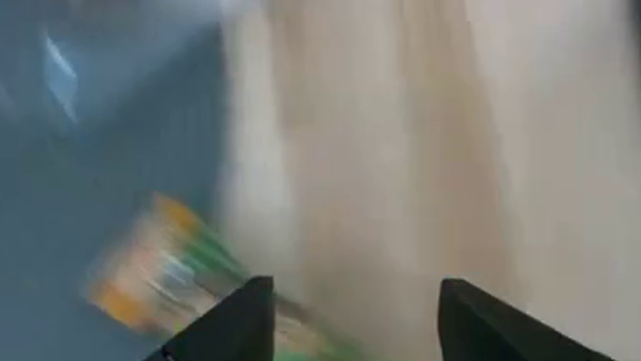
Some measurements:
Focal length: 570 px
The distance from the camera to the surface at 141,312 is 17 centimetres.
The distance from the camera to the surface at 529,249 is 21 centimetres.
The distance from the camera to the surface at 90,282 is 19 centimetres.
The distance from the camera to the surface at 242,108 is 20 centimetres.
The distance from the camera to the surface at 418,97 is 21 centimetres.
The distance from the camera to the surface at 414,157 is 21 centimetres.
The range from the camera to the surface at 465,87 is 21 centimetres.
